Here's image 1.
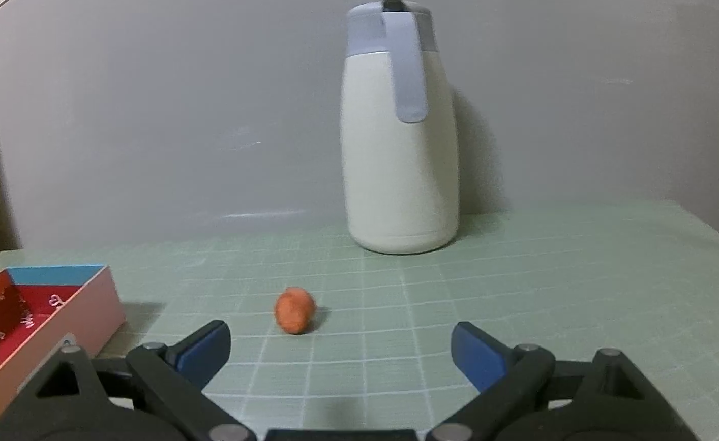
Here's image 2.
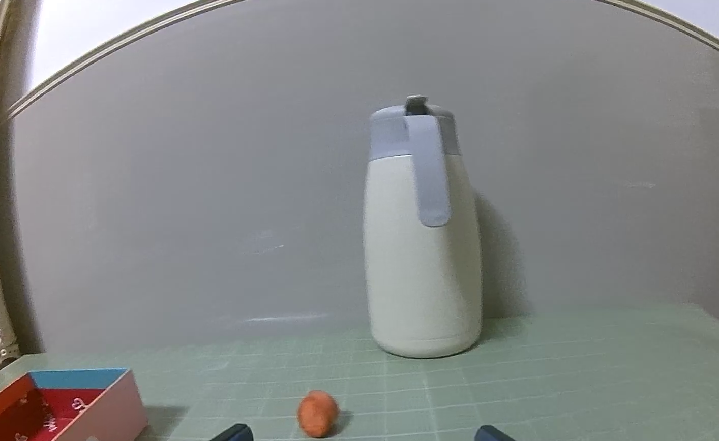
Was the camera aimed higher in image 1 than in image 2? No.
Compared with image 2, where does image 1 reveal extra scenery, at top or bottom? Bottom.
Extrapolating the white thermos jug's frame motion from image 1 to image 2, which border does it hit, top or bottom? Bottom.
